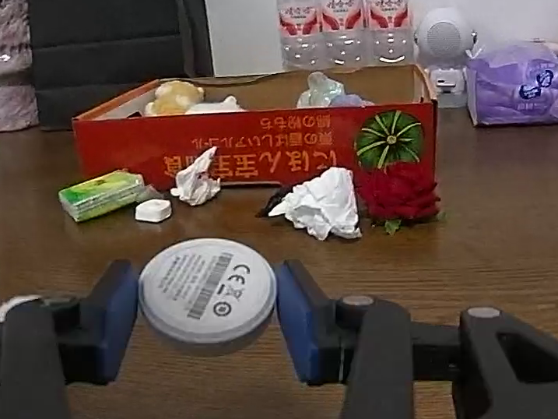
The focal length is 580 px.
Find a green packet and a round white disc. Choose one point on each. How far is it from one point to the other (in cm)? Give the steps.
Green packet: at (102, 194), depth ≈ 47.3 cm
Round white disc: at (207, 297), depth ≈ 12.2 cm
Gap across the image ≈ 8.8 cm
Depth gap = 47.3 - 12.2 = 35.1 cm
Distance = √(gap across the image² + depth gap²) = √(8.8² + 35.1²) = 36.2 cm
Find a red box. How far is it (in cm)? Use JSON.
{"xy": [254, 146], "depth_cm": 48.8}
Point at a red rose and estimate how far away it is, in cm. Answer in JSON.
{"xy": [399, 192], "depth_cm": 38.9}
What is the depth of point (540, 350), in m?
0.073
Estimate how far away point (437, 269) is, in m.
0.325
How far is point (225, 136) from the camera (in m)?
0.493
